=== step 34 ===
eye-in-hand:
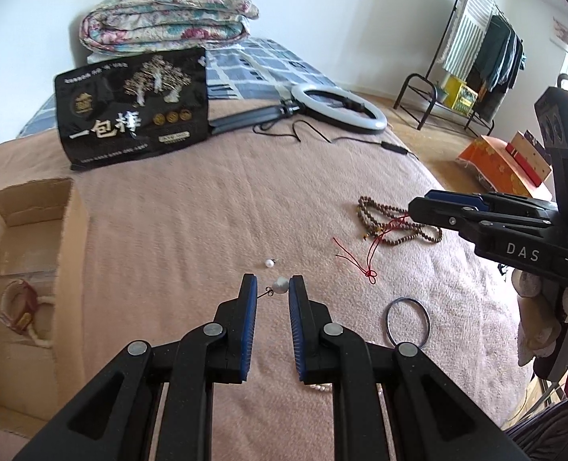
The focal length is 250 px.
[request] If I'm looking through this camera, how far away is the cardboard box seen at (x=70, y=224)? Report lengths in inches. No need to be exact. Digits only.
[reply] 7
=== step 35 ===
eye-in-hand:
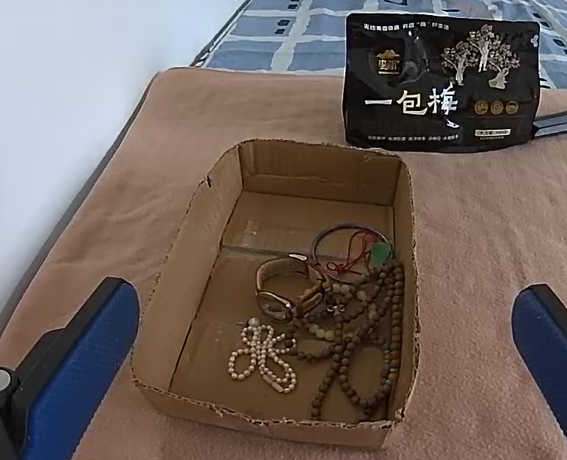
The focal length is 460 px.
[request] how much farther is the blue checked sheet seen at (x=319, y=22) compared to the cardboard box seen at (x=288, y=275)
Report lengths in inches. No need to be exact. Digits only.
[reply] 18
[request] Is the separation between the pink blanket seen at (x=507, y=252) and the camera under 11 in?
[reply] No.
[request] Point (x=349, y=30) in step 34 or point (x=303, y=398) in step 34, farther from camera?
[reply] point (x=349, y=30) in step 34
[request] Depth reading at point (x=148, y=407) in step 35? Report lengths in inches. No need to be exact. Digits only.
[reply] 12
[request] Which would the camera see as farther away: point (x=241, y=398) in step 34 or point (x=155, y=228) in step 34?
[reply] point (x=155, y=228) in step 34
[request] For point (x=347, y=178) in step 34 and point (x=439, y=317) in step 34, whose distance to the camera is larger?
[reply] point (x=347, y=178) in step 34
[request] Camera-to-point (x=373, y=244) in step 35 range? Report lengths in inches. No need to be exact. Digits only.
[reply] 16
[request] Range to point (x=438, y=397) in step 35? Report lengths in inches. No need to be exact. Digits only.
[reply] 12
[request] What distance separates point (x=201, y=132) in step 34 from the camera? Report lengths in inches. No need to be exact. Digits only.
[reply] 14
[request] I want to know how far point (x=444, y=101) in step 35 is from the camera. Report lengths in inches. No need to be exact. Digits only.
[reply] 19
